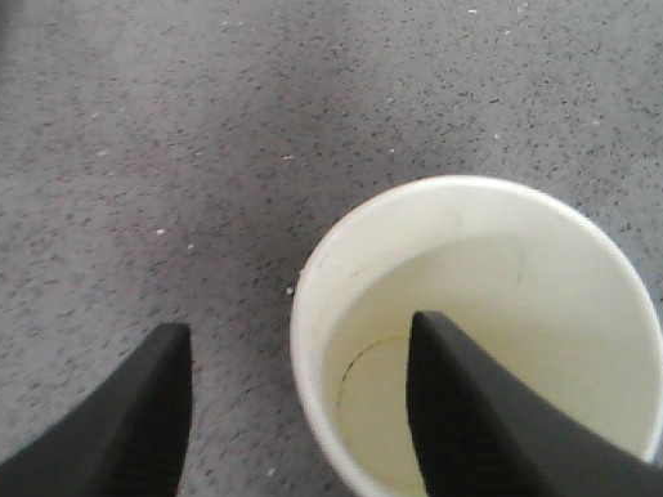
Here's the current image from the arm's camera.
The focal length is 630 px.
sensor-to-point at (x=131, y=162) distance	324 mm
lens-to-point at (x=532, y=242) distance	183 mm
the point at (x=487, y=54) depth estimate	356 mm
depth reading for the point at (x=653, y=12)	368 mm
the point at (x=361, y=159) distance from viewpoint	327 mm
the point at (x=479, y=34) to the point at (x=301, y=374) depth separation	201 mm
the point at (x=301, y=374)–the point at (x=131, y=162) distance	205 mm
